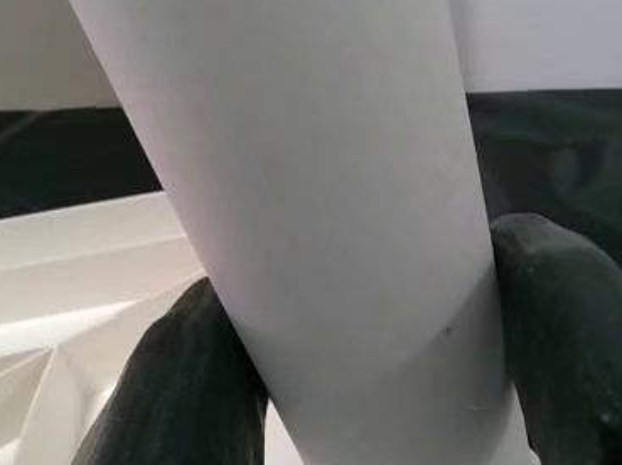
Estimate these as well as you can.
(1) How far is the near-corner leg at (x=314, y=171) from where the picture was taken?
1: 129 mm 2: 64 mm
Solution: 2
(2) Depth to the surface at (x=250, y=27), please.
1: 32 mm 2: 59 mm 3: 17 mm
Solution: 2
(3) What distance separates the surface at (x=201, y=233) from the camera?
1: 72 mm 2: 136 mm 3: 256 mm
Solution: 1
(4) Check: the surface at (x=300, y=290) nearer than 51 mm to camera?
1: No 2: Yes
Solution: 1
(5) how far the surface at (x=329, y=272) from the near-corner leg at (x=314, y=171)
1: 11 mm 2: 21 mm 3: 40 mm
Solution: 1
